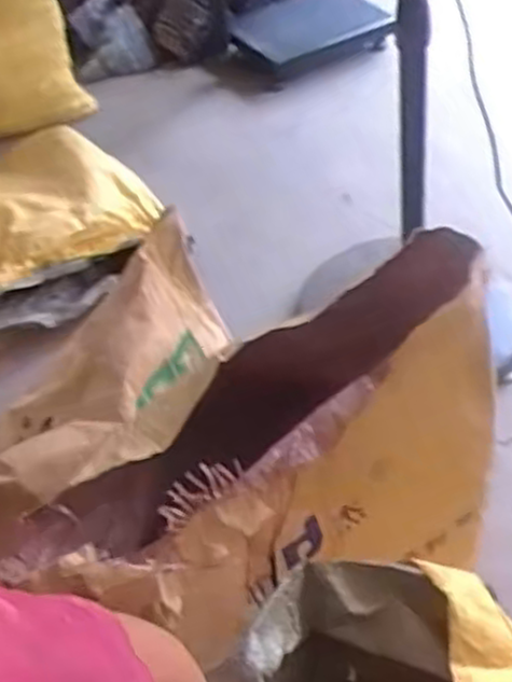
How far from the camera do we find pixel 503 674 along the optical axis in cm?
53.5

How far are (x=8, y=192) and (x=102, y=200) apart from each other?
0.647 feet

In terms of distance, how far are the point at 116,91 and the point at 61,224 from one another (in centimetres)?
89.8

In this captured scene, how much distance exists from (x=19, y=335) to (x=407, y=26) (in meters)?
0.870

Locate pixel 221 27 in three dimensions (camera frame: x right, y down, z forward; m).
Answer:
(-0.088, -0.798, 2.143)

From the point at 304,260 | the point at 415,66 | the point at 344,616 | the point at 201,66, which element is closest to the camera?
the point at 344,616

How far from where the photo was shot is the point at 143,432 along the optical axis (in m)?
0.622

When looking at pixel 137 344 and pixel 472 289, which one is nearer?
pixel 472 289

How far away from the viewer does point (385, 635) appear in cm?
59.3

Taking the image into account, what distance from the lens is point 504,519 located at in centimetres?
129.8

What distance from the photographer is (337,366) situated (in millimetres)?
742

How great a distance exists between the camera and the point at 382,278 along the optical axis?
0.713 metres

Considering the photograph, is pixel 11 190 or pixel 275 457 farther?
pixel 11 190

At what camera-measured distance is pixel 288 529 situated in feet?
2.162

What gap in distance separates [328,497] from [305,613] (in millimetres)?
105

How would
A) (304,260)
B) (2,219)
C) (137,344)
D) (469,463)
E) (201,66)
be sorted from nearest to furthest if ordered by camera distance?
1. (469,463)
2. (137,344)
3. (2,219)
4. (304,260)
5. (201,66)

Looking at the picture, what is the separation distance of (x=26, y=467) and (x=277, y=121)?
4.356ft

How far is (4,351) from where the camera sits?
60.72 inches

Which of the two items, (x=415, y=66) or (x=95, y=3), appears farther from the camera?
(x=95, y=3)

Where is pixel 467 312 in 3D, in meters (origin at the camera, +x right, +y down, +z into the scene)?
(0.161, -0.021, 0.633)

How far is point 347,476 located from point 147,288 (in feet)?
1.029

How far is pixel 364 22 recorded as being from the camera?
7.114 ft

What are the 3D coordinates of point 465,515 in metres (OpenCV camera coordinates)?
(0.199, 0.166, 0.783)
